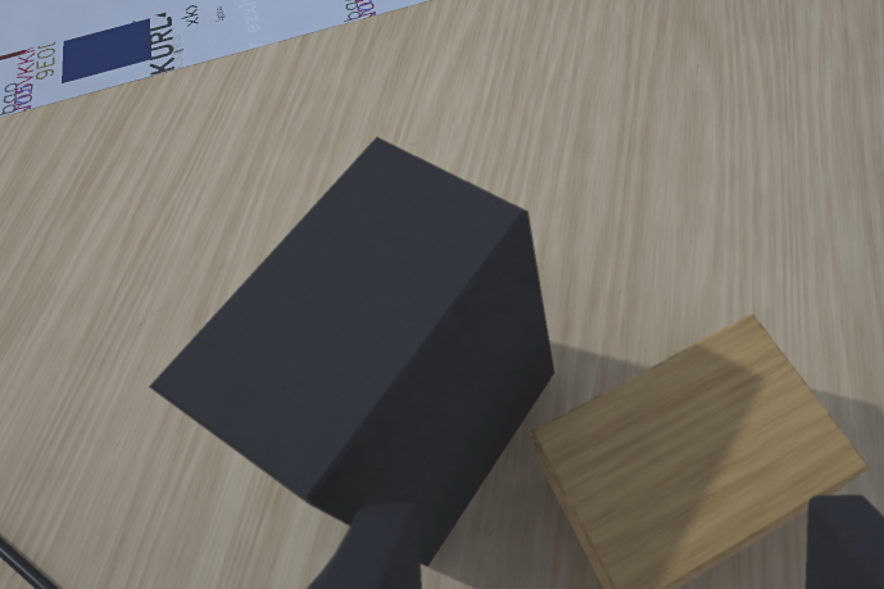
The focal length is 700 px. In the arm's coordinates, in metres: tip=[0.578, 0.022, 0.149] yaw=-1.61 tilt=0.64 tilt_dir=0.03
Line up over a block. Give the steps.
Block: at (693, 460)
Spot straight below the gripper: below the image
Gap right in the image ≈ 0.021 m
Gap up in the image ≈ 0.027 m
Image right, in the arm's axes = (cos(yaw), sin(yaw)) = (cos(-1.61), sin(-1.61)) = (-0.039, -0.999)
Image up, in the arm's axes = (-sin(yaw), cos(yaw)) = (0.999, -0.039)
Move = gap right × image right + gap up × image up = 0.021 × (-0.039, -0.999) + 0.027 × (0.999, -0.039) = (0.026, -0.022) m
New position = tip + move = (0.578, 0.022) + (0.026, -0.022) = (0.604, 0.000) m
Distance to move = √(0.026² + (-0.022)²) = 0.034 m
Already lined up (within 0.02 m)? 0.034 ≥ 0.02, so no
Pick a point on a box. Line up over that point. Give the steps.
Box: at (379, 345)
Spot straight below the gripper: below the image
Gap right in the image ≈ -0.039 m
Gap up in the image ≈ 0.036 m
Image right, in the arm's axes = (cos(yaw), sin(yaw)) = (cos(-1.61), sin(-1.61)) = (-0.039, -0.999)
Image up, in the arm's axes = (-sin(yaw), cos(yaw)) = (0.999, -0.039)
Move = gap right × image right + gap up × image up = -0.039 × (-0.039, -0.999) + 0.036 × (0.999, -0.039) = (0.037, 0.038) m
New position = tip + move = (0.578, 0.022) + (0.037, 0.038) = (0.615, 0.060) m
Distance to move = √(0.037² + 0.038²) = 0.053 m
Already lined up (within 0.02 m)? 0.053 ≥ 0.02, so no
